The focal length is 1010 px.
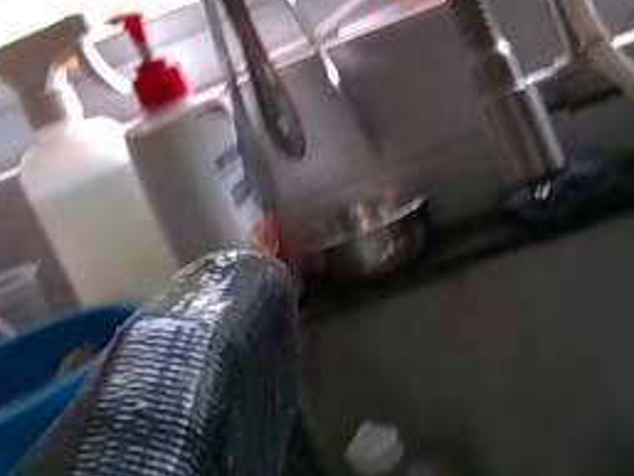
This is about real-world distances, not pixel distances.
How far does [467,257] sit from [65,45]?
0.268 metres

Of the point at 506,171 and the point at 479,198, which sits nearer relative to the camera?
the point at 506,171

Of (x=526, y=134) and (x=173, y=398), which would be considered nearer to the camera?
(x=173, y=398)

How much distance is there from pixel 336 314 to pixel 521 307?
107mm

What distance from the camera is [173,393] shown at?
0.225 feet

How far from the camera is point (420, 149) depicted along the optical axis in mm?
603

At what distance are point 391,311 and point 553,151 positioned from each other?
0.239 m

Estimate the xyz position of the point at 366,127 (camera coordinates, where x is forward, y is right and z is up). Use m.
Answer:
(0.606, 0.031, 0.068)

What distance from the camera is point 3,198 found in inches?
25.13

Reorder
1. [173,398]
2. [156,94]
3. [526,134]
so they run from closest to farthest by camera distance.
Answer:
[173,398] → [526,134] → [156,94]

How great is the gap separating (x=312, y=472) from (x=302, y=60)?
24.3cm

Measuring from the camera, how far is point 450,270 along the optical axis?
560 millimetres

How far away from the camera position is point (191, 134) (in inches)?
22.02

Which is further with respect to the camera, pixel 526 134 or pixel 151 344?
pixel 526 134

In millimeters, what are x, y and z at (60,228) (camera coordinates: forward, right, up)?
(618, -154, 6)

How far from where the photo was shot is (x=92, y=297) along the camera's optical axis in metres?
0.624

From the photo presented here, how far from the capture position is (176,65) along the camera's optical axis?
58.5 cm

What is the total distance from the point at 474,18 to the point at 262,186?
26.3 cm

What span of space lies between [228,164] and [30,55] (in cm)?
14.1

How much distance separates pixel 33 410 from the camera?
42.1 cm

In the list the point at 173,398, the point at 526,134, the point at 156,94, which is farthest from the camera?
the point at 156,94

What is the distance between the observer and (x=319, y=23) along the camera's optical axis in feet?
2.016

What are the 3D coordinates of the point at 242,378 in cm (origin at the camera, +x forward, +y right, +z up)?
(7.5, -0.5, -1.1)
